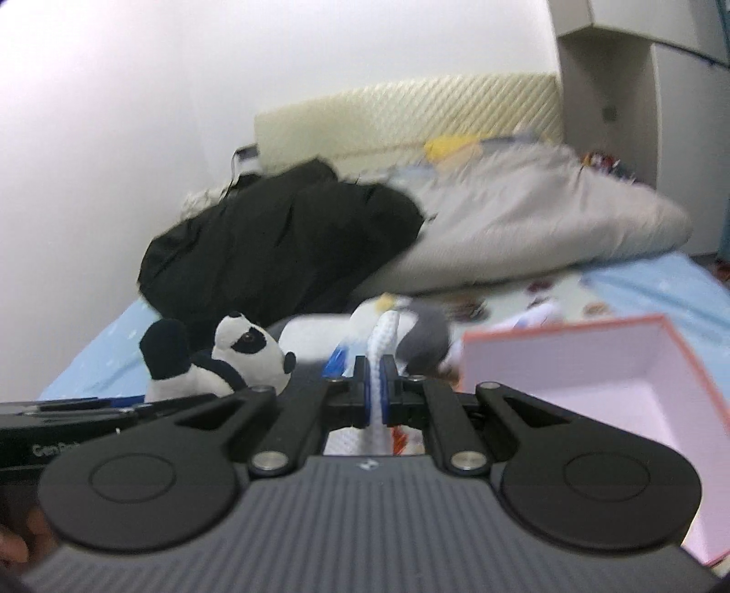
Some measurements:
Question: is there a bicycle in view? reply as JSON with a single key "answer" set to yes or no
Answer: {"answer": "no"}

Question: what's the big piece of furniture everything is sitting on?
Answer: a bed

Question: How much farther than the pink box at (607, 388) is the surface at (163, 104) from the camera in cm? Number only.
Answer: 116.5

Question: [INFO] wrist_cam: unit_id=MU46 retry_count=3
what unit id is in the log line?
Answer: MU46

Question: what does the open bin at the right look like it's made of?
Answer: plastic

